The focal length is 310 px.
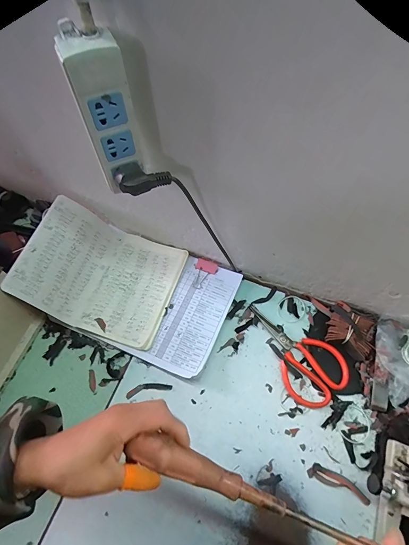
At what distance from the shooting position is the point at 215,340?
52.7 cm

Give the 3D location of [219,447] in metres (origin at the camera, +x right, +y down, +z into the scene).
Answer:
(0.022, 0.265, 0.463)

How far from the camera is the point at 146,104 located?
13.15 inches

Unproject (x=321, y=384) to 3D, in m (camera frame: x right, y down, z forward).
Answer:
(0.190, 0.182, 0.498)

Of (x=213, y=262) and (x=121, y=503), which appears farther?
(x=213, y=262)

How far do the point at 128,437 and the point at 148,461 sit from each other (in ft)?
0.118

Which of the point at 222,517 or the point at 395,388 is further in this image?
the point at 395,388

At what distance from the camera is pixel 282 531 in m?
0.417

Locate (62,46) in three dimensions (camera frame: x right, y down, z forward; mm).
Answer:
(-120, -192, 259)

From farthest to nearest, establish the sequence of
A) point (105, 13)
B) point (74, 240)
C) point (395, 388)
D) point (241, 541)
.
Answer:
point (74, 240) → point (395, 388) → point (241, 541) → point (105, 13)

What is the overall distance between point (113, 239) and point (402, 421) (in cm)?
58.2

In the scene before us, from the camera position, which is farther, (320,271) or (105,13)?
(320,271)

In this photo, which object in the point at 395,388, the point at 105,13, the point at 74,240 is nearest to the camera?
the point at 105,13

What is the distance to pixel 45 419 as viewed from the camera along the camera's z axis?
32.9 cm

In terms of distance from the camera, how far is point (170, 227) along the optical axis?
54.4 centimetres

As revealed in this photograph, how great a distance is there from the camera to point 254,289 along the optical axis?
0.571 m

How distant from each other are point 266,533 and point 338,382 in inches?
9.29

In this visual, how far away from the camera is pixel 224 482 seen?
0.289 m

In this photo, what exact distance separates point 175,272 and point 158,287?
0.042 metres

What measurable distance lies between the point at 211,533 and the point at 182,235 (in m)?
0.443

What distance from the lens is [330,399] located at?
0.482m

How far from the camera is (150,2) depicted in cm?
25.1

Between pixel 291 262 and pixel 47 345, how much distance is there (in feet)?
1.469
